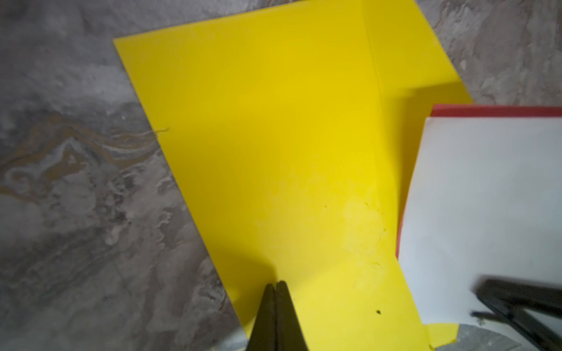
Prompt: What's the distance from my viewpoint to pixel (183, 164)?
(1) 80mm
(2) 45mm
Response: 1

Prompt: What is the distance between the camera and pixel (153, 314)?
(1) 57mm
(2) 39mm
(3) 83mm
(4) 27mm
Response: 3

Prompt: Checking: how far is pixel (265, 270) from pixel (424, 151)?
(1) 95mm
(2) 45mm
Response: 1

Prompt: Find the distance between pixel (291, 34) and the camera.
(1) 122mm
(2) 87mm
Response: 2

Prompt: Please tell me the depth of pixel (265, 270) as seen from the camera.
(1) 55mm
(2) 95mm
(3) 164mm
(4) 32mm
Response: 2

